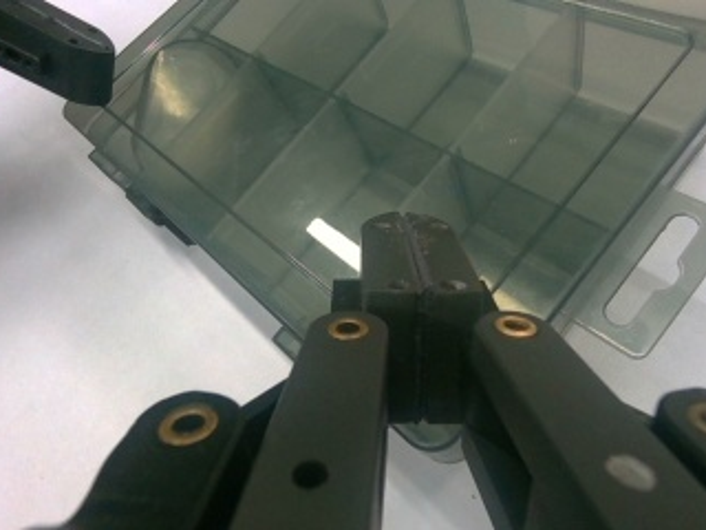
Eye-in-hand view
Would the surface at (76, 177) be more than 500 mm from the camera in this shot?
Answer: no
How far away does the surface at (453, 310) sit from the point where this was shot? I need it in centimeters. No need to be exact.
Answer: 8 cm or so.
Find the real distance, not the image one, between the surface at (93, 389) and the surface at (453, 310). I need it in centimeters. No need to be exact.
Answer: Around 18 cm.
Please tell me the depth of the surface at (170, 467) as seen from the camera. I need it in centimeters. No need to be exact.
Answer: Roughly 5 cm.
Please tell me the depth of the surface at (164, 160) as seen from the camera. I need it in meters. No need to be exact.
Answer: The depth is 0.19 m.
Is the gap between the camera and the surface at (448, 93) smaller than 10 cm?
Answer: no
